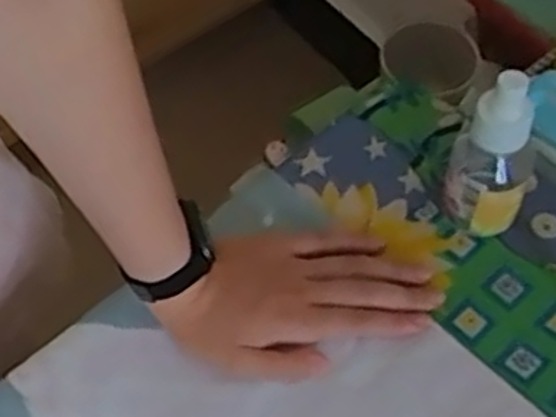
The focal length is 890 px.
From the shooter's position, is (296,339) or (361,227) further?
(361,227)

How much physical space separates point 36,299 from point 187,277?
0.184 metres

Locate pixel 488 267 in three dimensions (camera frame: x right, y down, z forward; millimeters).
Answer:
(126, 36, 537)

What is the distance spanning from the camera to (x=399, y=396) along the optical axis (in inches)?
18.64

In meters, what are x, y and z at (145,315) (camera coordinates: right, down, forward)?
(-0.078, 0.063, 0.518)

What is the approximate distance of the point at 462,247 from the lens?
0.547 m

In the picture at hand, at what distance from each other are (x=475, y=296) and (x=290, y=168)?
5.69 inches

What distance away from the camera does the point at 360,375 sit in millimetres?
485

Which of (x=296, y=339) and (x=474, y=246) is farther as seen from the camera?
(x=474, y=246)

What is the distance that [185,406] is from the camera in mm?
491

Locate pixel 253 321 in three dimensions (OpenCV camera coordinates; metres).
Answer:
(-0.014, 0.062, 0.489)

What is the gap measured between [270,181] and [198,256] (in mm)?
108

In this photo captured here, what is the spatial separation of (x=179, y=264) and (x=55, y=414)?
0.114 metres

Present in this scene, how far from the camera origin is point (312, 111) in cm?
81.1

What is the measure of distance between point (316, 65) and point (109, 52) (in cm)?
116.4

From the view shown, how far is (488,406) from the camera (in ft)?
1.559

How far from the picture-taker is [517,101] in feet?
1.533

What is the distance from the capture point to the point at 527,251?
1.804 feet

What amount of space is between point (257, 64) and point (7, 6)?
1261 millimetres

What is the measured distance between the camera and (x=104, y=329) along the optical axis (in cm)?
51.8
